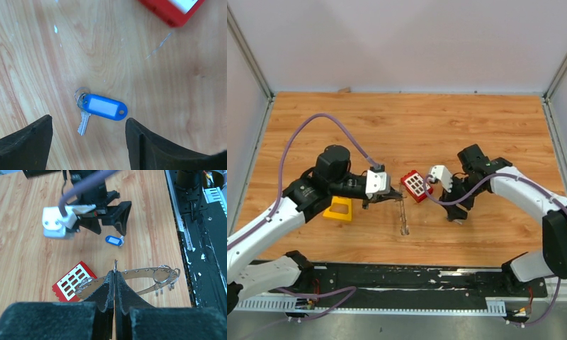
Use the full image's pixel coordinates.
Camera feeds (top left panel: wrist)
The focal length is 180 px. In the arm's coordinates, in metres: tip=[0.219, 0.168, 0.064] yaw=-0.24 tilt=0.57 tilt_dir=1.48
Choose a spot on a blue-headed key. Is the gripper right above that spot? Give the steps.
Blue-headed key: pixel (103, 106)
Going straight down, the gripper lands at: (93, 104)
Gap right in the image ≈ 0.010 m
Gap up in the image ≈ -0.003 m
Image right, in the arm's axes = (cos(yaw), sin(yaw)) = (cos(-0.24), sin(-0.24)) = (0.971, -0.238)
Image up, in the arm's axes = (-sin(yaw), cos(yaw)) = (0.238, 0.971)
Move = gap right × image right + gap up × image up = 0.010 × (0.971, -0.238) + (-0.003) × (0.238, 0.971) = (0.009, -0.005) m
Target = tip + move = (0.219, 0.168) + (0.009, -0.005) = (0.228, 0.163) m
Length of the move = √(0.009² + (-0.005)²) = 0.010 m
Lined up (within 0.02 m)? 0.010 < 0.02, so yes
